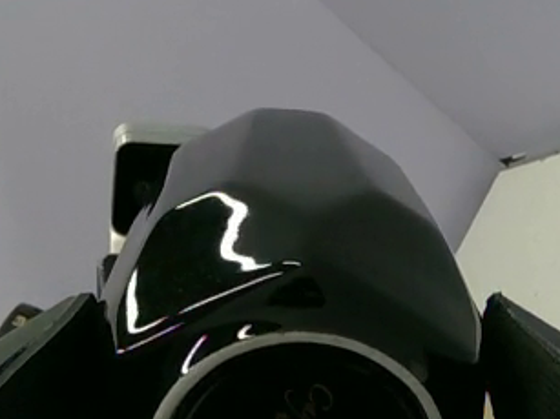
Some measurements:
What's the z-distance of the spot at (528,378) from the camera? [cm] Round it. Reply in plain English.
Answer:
The camera sees the spot at (528,378) at a depth of 12 cm.
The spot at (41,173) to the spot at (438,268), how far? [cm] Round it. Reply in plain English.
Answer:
The spot at (41,173) and the spot at (438,268) are 77 cm apart.
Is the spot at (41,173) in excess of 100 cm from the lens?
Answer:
No
